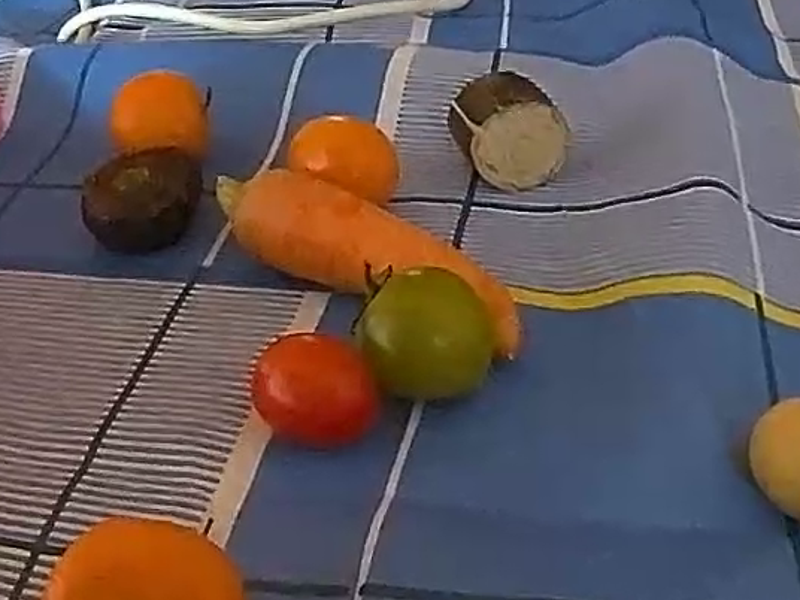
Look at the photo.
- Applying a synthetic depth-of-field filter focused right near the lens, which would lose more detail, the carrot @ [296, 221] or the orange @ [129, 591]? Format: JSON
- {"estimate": "the carrot"}
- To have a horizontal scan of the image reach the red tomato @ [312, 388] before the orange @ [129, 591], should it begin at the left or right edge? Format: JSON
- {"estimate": "right"}
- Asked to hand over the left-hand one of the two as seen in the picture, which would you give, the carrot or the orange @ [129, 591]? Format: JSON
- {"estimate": "the orange"}
